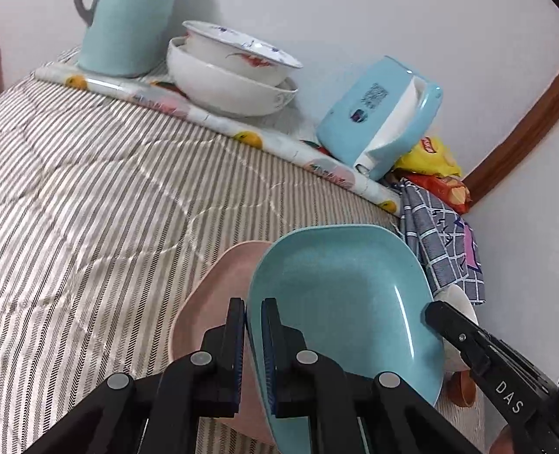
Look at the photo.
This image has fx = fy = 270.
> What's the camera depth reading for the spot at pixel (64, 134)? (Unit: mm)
202 mm
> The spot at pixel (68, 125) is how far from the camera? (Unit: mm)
210 mm
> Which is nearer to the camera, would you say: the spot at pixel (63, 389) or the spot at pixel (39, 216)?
The spot at pixel (63, 389)
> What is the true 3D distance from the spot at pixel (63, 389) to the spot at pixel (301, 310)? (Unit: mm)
167 mm
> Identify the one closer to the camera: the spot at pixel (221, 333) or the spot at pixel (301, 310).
The spot at pixel (221, 333)
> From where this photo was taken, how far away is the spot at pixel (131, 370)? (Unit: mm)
137 mm
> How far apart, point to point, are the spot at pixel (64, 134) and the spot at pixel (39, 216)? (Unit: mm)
109 mm
